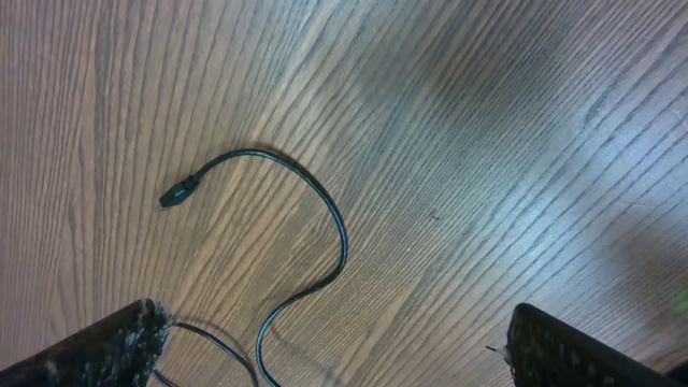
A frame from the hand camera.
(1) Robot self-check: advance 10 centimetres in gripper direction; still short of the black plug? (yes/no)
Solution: Yes.
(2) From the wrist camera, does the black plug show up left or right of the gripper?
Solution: Left.
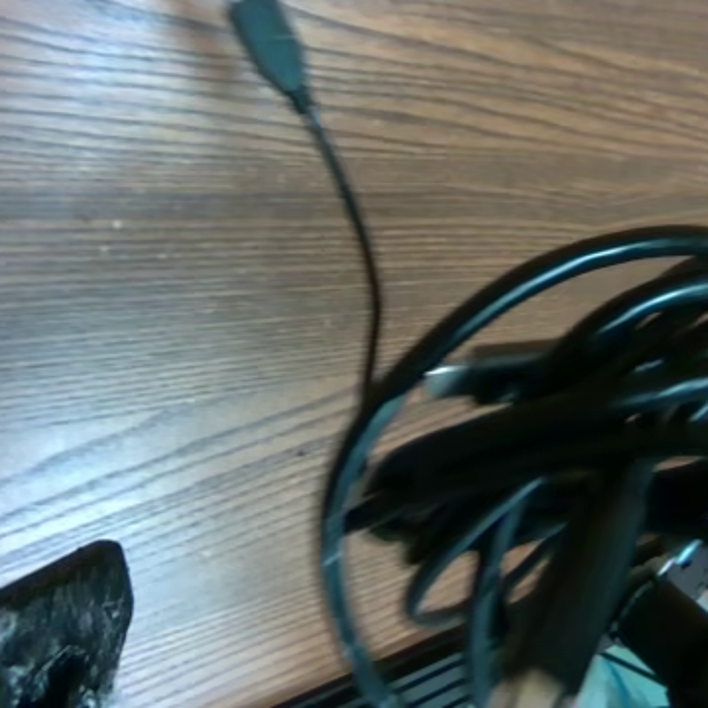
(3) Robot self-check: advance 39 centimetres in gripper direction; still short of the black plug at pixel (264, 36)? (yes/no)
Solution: No.
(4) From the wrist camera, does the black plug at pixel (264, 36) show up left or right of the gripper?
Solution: Left.
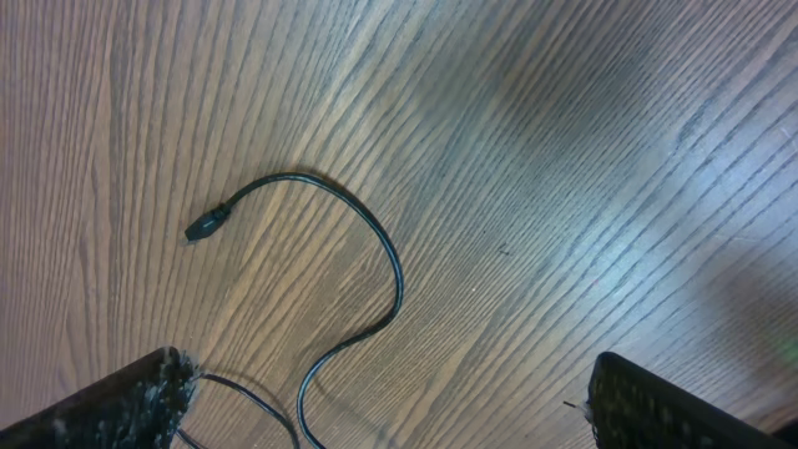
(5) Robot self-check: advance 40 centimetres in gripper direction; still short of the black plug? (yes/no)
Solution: No.
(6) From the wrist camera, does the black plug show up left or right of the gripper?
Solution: Left.
